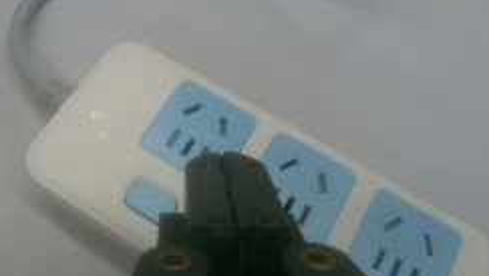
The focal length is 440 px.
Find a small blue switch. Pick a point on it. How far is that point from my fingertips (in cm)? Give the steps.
Where the fingertips would meet: pixel (217, 184), depth ≈ 11.2 cm
Small blue switch: pixel (151, 198), depth ≈ 15.6 cm
Ahead = object depth - fingertip depth = 15.6 - 11.2 = 4.4 cm
Right of the fingertips ≈ -2.0 cm
Down from the fingertips ≈ 0.8 cm
Total distance = sqrt(ahead^2 + right^2 + down^2) = sqrt(4.4^2 + (-2.0)^2 + 0.8^2) = 4.9 cm
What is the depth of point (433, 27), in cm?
22.8
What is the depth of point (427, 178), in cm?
19.7
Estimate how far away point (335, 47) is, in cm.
22.0
